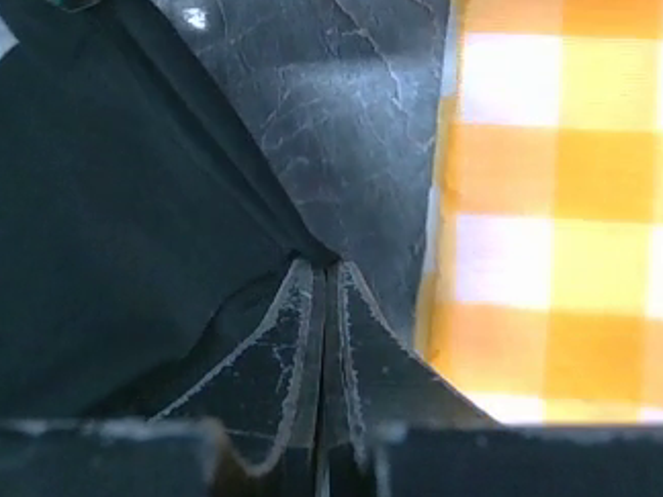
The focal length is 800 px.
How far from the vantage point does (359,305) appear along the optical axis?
0.393 ft

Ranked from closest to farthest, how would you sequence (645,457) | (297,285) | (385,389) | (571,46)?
(645,457) → (385,389) → (297,285) → (571,46)

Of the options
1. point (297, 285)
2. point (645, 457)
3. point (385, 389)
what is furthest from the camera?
point (297, 285)

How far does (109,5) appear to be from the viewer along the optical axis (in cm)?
23.7

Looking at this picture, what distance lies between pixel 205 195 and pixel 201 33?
0.051 m

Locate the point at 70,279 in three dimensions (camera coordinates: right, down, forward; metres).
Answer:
(-0.082, 0.009, 0.253)

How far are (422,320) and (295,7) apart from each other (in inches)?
3.94

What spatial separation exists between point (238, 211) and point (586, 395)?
0.366ft

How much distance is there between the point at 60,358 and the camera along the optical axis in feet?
0.831

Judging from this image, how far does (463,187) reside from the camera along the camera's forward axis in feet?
0.731

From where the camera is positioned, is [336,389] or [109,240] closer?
[336,389]

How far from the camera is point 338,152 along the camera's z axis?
0.238 metres

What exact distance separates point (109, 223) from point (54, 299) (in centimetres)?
3.0

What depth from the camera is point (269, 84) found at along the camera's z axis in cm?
24.1

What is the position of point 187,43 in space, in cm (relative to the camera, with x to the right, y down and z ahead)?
(-4.4, -6.3, 24.2)

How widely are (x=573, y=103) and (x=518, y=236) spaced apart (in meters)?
0.039

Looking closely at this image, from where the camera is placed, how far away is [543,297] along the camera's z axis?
222 millimetres

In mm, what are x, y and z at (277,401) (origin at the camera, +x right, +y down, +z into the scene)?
(-6, 16, 87)

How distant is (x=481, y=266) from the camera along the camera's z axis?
224 millimetres

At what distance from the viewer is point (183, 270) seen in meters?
0.246

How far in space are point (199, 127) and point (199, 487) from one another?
210mm

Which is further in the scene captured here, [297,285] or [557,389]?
[557,389]

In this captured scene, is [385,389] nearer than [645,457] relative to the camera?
No
